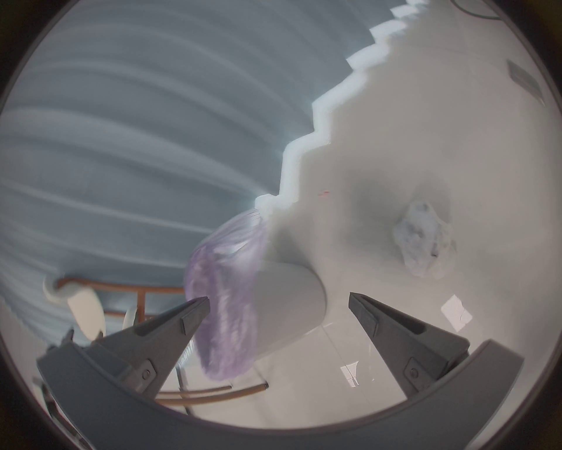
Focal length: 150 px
Q: Is pixel (x=316, y=210) at less than 700 mm from the camera? Answer yes or no.
A: yes
Q: Is pixel (x=192, y=95) at less than 170 mm from the camera? Answer yes or no.
A: no
Q: Is pixel (x=243, y=111) at less than 800 mm from the camera? Answer yes or no.
A: yes
Q: Is pixel (x=293, y=202) at less than 1000 mm from the camera? Answer yes or no.
A: yes
